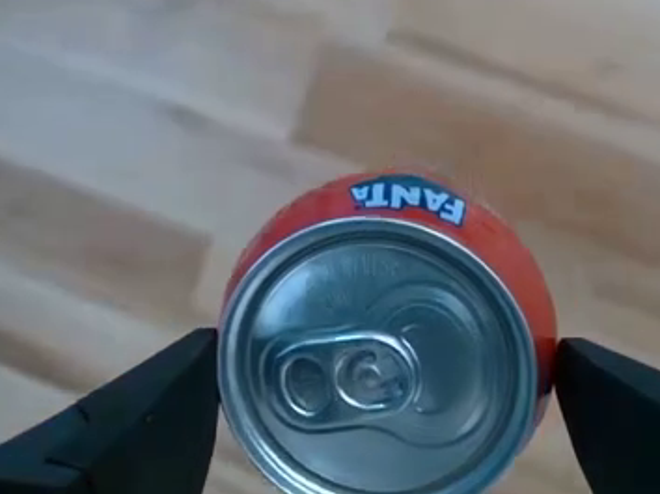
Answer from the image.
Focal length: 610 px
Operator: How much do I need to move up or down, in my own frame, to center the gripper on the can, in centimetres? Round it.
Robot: 1 centimetre up
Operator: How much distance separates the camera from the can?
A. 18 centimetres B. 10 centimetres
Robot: B
